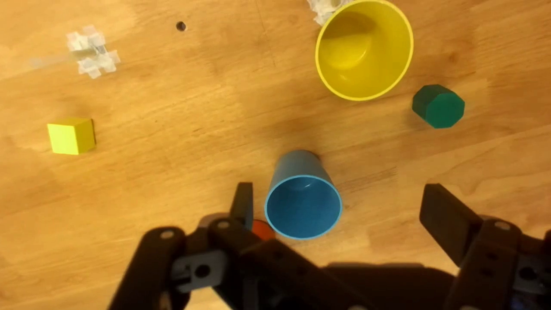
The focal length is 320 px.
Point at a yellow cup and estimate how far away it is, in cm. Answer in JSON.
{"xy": [365, 49], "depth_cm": 32.0}
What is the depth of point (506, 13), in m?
0.310
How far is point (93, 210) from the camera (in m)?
0.412
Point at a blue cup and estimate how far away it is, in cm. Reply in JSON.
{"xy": [303, 207], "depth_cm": 36.0}
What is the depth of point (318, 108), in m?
0.351
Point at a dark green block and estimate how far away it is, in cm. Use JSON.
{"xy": [439, 106], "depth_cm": 31.2}
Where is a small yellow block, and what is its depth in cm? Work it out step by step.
Pixel: (71, 136)
Edge pixels: (69, 117), (75, 154)
Apparent size = sqrt((75 - 69)**2 + (154 - 117)**2) = 37 px
True size ~ 4.2 cm
Distance from the camera = focal length * true size / apparent size = 320 * 4.2 / 37 = 36.3 cm
